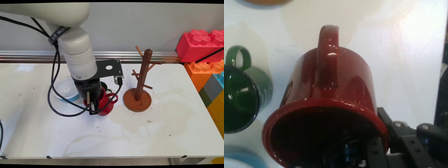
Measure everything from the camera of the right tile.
* **measured depth of the point at column 258, row 148:** 0.362 m
* **the green mug seen at column 241, row 94 observed depth:** 0.338 m
* **line length the green mug seen at column 241, row 94 to the point at column 374, row 33:** 0.228 m
* **the point at column 374, row 33 depth from viewpoint:** 0.323 m
* **camera range to the point at column 241, row 25:** 0.323 m
